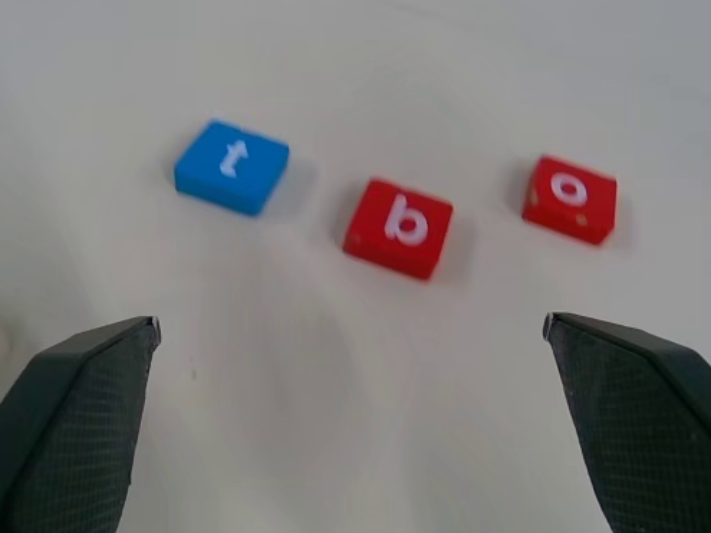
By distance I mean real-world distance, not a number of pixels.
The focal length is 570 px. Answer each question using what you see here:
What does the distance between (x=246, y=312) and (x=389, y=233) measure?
0.172 ft

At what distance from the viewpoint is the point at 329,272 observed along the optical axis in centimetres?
18.1

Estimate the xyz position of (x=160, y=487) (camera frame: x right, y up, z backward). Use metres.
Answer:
(-0.047, -0.053, -0.131)

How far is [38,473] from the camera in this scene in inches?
2.28

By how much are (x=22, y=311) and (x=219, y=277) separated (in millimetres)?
56

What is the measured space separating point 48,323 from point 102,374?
90 millimetres

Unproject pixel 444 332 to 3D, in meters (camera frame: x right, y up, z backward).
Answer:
(0.027, -0.020, -0.175)

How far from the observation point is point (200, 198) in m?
0.19

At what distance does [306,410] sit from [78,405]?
8.9 centimetres

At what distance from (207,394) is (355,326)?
48 mm

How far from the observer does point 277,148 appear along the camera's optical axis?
19.7 cm

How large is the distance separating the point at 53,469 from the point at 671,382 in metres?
0.07

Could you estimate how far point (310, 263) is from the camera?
0.595ft

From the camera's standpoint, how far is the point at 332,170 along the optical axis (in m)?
0.21

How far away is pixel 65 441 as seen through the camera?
0.210ft

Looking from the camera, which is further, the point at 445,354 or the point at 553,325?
the point at 445,354

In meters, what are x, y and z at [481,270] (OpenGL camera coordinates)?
(0.042, -0.001, -0.192)

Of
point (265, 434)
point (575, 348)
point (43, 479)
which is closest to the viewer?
point (43, 479)

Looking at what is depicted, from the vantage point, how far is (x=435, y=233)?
18.6cm

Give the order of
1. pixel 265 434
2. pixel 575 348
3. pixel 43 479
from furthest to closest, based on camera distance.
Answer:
pixel 265 434 → pixel 575 348 → pixel 43 479

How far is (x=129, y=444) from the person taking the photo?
0.09 meters

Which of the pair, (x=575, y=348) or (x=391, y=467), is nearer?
(x=575, y=348)

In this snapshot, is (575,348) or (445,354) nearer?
(575,348)
